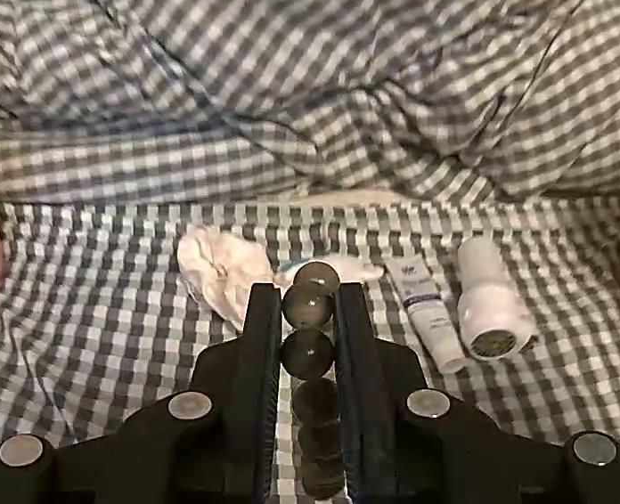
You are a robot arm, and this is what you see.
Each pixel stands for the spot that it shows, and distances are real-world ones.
Point (467,240) to point (586,232), how far? Tell me briefly. Around 5.4 inches, point to point.
Point (479,36) to point (183,107), how far? Tell me briefly. Around 9.8 inches, point to point.
Point (469,299) to point (232,369), how far? Tell me briefly. Around 11.8 inches, point to point.
Which object lies further away from the lens, point (479,36) or point (232,369)? Tell me briefly. Probably point (479,36).
distance camera point (462,321)
Tell me briefly. Around 14.6 inches.
